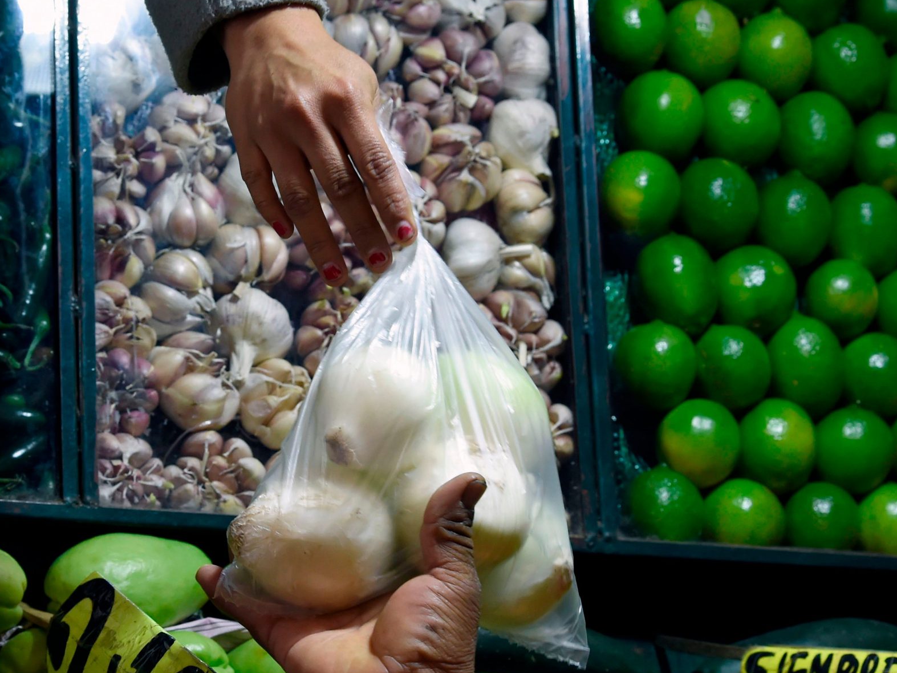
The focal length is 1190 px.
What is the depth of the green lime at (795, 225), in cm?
265.0
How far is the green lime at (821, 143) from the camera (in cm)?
271.5
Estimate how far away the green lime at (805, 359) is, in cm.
257.4
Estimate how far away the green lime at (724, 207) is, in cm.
259.6
